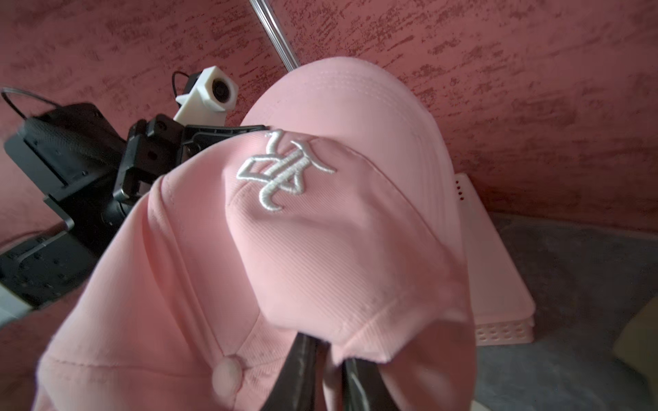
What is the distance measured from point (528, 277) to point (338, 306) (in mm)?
462

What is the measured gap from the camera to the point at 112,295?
0.321 ft

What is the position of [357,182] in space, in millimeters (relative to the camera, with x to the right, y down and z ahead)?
(15, -8, 109)

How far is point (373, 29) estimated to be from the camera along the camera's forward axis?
0.47m

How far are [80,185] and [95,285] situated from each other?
0.545 ft

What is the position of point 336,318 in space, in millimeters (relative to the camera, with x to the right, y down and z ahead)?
(3, 33, 70)

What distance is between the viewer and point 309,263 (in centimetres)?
7.9

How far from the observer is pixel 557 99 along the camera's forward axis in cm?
33.7

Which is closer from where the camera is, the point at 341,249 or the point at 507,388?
the point at 341,249

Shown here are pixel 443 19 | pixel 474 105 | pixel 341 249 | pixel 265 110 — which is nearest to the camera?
pixel 341 249

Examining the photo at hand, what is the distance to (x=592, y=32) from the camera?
0.28m

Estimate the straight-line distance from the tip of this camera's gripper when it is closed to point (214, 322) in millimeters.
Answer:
56

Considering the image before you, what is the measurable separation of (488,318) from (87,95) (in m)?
0.83

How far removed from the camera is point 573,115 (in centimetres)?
33.5

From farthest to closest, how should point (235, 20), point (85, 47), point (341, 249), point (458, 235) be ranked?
point (235, 20), point (85, 47), point (458, 235), point (341, 249)

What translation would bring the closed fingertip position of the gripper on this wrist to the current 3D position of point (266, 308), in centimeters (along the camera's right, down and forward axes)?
(-2.2, -1.5, -1.3)

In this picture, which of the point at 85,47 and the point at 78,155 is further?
the point at 85,47

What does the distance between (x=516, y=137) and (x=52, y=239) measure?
621 mm

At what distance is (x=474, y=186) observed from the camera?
532 millimetres

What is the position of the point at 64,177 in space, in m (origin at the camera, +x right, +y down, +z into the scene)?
(-0.232, -0.019, 0.205)

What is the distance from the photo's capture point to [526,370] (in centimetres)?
30.0

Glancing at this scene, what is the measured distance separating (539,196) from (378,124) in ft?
1.61

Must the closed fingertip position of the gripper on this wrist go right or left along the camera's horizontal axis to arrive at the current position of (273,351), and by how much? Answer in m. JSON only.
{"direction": "left", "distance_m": 0.023}

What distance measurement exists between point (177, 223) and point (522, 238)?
54.9 centimetres

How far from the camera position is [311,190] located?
10.5cm

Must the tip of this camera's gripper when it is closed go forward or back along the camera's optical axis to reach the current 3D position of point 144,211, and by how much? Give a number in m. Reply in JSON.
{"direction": "forward", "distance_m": 0.025}

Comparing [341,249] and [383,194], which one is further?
[383,194]
